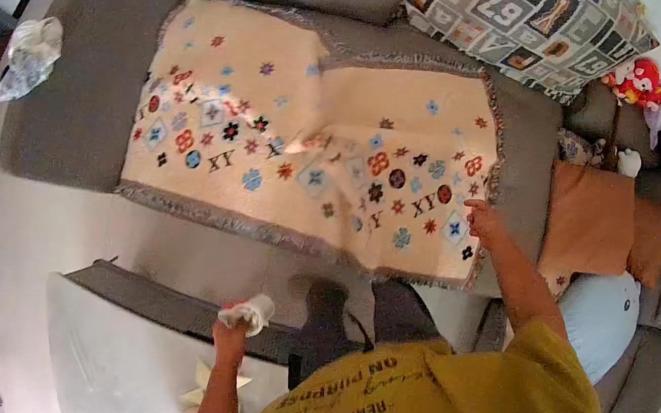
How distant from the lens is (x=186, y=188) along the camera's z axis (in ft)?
2.757

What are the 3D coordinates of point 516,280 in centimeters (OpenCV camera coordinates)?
(29.7, 12.2, 42.8)

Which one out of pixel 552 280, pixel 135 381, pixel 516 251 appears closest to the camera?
pixel 516 251

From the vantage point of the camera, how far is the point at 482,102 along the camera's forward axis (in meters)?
0.872

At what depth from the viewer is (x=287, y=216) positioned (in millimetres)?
847

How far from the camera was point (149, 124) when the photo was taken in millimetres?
829

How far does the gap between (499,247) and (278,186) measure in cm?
57.1

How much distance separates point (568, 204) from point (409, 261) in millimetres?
672

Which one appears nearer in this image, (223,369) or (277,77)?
(223,369)

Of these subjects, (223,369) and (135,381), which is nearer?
(223,369)

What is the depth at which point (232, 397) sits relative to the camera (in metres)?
0.460

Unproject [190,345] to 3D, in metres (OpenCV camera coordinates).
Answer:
(-0.392, 0.389, 0.751)

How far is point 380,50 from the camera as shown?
854 millimetres

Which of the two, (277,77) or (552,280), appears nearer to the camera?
(277,77)

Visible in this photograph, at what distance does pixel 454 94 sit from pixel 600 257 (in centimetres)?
86.8

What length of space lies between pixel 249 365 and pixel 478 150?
920 millimetres

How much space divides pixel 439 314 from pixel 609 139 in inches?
43.77

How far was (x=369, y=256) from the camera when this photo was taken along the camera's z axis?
864 millimetres

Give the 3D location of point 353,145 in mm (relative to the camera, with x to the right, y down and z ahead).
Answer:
(57, -154, 773)

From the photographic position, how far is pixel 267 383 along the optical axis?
0.759 meters

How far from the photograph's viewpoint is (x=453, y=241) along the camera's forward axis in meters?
0.886

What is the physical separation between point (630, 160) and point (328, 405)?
1465mm

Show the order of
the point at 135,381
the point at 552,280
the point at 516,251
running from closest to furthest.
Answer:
1. the point at 516,251
2. the point at 135,381
3. the point at 552,280
